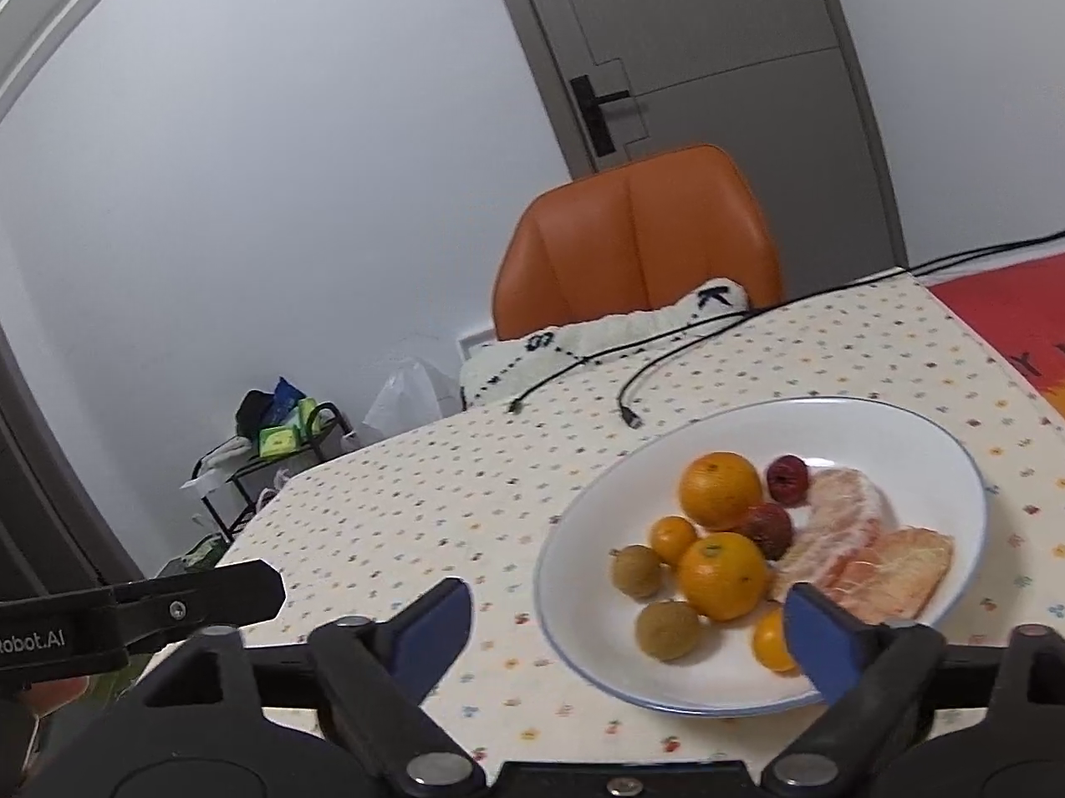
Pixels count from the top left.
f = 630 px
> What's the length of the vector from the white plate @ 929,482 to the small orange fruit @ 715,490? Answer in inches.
4.2
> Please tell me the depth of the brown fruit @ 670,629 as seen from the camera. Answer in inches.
9.9
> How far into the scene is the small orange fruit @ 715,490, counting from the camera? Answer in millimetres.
308
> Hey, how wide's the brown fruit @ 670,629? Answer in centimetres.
2.8
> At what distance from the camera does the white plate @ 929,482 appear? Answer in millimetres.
268
